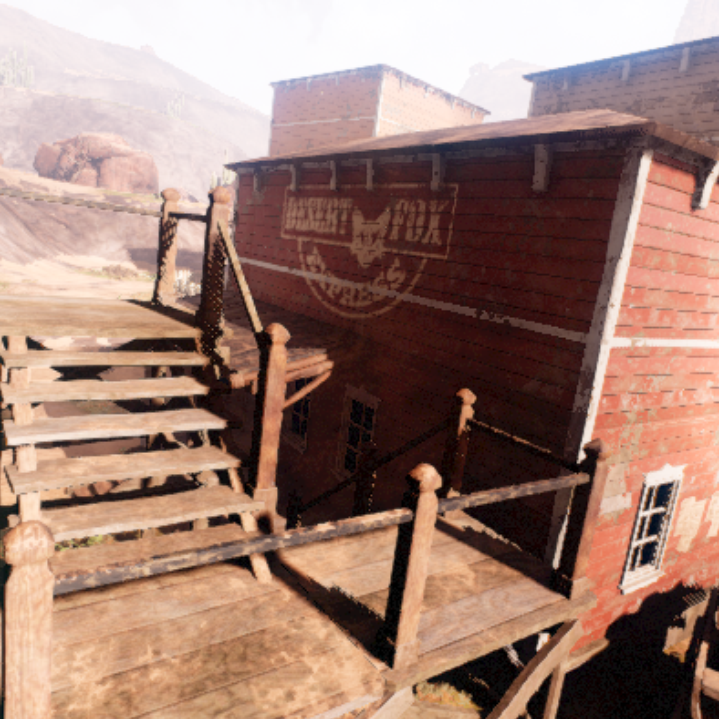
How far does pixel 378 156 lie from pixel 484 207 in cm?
227

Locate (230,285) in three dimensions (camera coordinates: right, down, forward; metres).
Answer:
(-3.13, -1.81, 14.16)

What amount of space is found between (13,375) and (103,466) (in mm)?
898

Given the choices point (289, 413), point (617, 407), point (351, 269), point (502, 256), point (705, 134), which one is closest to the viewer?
point (617, 407)

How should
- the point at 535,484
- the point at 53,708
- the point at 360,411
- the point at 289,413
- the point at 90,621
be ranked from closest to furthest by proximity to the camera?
the point at 53,708 < the point at 90,621 < the point at 535,484 < the point at 289,413 < the point at 360,411

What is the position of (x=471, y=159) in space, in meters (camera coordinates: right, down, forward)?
(1.47, -2.62, 7.67)

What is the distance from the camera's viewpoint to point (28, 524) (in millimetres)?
2106

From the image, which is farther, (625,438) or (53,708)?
(625,438)

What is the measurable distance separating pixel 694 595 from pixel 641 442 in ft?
12.4

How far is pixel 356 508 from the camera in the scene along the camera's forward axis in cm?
648

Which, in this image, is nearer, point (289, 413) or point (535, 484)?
point (535, 484)

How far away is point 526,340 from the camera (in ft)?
22.9

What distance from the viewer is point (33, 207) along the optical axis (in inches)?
1662

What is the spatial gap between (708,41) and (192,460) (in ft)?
48.8

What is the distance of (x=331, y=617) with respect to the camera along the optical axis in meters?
3.70

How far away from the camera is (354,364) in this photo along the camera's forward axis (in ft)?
32.5

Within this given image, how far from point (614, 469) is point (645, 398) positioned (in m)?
0.92

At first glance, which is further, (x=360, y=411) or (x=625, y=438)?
(x=360, y=411)

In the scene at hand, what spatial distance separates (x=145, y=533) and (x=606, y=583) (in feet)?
18.8

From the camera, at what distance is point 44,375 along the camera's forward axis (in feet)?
64.9

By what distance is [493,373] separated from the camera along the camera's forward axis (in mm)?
7394

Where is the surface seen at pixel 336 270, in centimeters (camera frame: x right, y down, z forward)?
(-41, -158, 1034)

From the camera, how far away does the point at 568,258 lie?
6.50 meters
